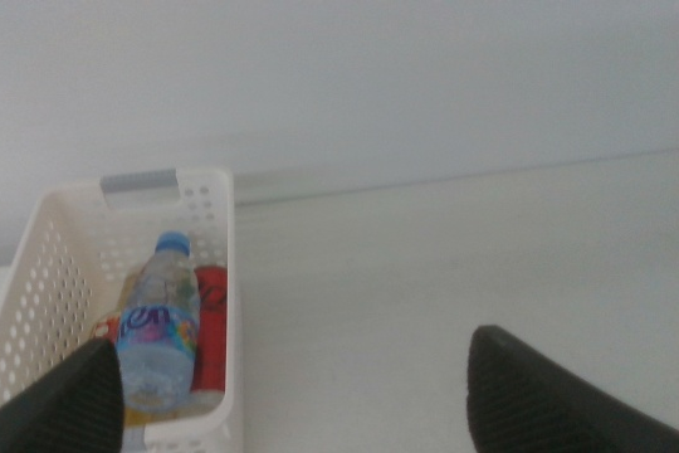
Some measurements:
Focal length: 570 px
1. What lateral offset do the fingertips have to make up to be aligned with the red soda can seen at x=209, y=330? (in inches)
Left: 2.5 in
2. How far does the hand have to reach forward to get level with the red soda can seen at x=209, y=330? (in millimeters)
326 mm
